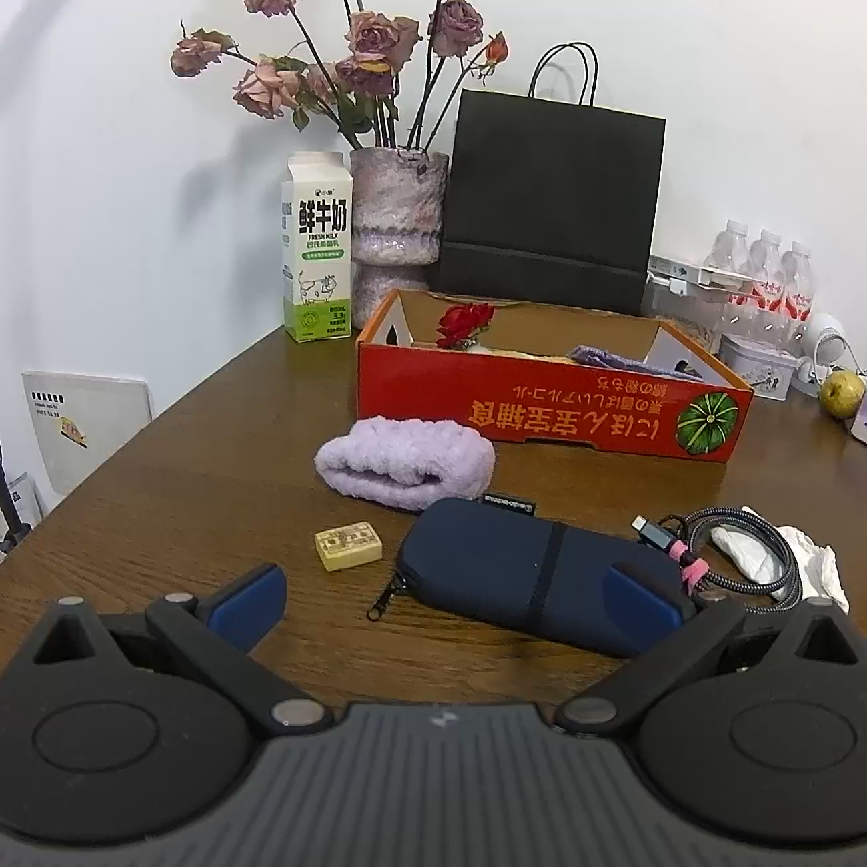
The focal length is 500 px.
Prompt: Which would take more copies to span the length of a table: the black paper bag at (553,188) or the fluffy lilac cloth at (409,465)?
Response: the fluffy lilac cloth

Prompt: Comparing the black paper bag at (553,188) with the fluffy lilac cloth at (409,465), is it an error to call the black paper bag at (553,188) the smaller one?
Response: yes

